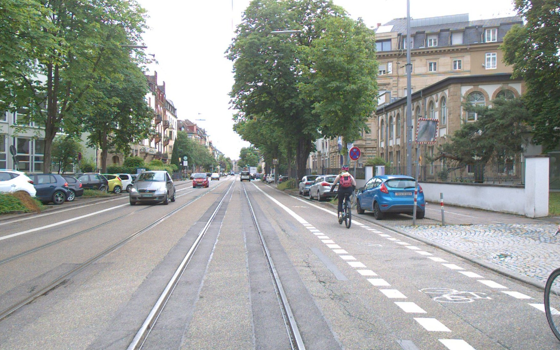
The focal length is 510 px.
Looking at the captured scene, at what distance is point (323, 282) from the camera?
7.47 metres

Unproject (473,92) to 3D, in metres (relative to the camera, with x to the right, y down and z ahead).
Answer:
(14.02, -5.70, 37.20)

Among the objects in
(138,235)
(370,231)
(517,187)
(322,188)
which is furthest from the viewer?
(322,188)

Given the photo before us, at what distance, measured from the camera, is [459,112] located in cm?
3719

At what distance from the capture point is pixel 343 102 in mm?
27067

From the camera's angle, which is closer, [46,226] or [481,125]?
[46,226]

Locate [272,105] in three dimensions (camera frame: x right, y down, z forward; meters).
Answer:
(-0.73, -5.97, 46.02)

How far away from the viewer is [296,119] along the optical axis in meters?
42.3

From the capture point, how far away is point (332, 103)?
83.3ft

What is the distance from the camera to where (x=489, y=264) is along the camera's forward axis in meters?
9.39

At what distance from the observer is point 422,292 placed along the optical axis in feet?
22.5

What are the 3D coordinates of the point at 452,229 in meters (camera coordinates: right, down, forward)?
(4.79, 1.43, 14.32)

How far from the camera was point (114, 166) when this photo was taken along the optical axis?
6022 cm

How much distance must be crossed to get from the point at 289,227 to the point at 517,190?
27.9 feet

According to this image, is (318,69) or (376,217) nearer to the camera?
(376,217)

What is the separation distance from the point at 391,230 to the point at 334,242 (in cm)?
391

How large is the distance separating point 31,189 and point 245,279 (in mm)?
17691

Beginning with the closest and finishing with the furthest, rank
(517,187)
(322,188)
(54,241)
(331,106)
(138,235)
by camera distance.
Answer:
(54,241)
(138,235)
(517,187)
(331,106)
(322,188)

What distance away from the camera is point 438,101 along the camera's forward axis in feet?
132

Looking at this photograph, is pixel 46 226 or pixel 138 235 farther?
pixel 46 226

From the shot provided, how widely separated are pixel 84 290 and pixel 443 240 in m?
8.50

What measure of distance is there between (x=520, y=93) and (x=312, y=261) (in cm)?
3192

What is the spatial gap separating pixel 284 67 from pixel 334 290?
34.7 m
